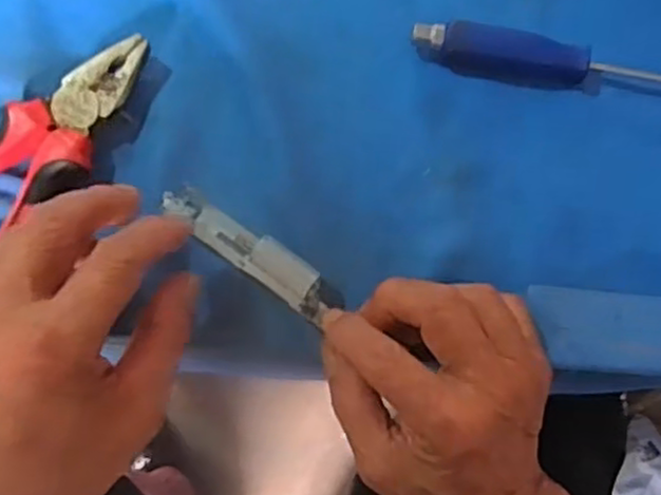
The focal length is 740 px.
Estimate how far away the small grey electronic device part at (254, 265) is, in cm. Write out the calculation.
Endpoints: (171, 193), (331, 310)
Real span ≈ 9.5 cm
Apparent span = √((331 − 171)² + (310 − 193)²) = 198 px
Distance = focal length × real span ÷ apparent span = 740 × 9.5 ÷ 198 = 35.5 cm
